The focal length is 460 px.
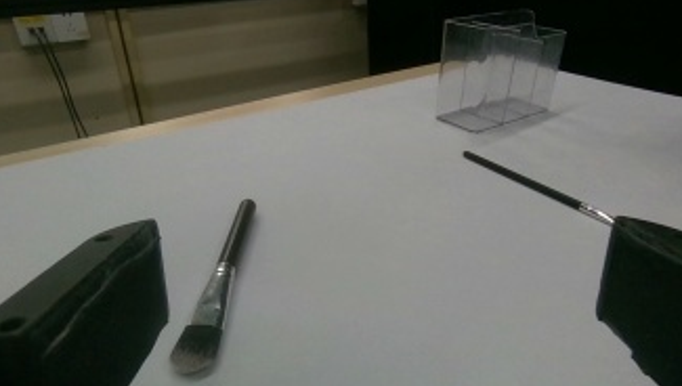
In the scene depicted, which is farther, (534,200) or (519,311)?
(534,200)

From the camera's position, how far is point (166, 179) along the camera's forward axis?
374mm

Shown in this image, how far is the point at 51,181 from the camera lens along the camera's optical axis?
1.214 ft

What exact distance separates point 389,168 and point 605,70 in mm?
849

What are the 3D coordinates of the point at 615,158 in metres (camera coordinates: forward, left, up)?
(0.413, -0.248, 0.031)

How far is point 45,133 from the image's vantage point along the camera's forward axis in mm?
1331

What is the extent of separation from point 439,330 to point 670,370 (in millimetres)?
167

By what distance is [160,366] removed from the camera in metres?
0.213

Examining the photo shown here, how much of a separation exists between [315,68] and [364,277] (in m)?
1.668

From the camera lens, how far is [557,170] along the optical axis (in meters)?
0.391

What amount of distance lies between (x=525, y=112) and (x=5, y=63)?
1.344 meters

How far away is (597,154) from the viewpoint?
41.9cm

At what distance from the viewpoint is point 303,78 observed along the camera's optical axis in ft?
6.002

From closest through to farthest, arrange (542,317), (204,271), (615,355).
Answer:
(615,355)
(542,317)
(204,271)

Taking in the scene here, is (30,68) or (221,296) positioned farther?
(30,68)

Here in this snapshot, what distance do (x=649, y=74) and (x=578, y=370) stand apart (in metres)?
0.927

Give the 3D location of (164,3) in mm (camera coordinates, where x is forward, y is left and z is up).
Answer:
(1085, 419, 450)

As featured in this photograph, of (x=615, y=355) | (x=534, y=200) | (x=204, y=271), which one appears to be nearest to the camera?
(x=615, y=355)

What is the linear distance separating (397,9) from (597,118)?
3.473 feet

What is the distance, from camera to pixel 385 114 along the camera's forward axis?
1.660ft

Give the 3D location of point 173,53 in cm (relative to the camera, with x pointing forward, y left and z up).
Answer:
(149.9, 55.1, 45.7)

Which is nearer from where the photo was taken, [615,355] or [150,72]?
[615,355]

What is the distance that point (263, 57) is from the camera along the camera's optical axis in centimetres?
169.4
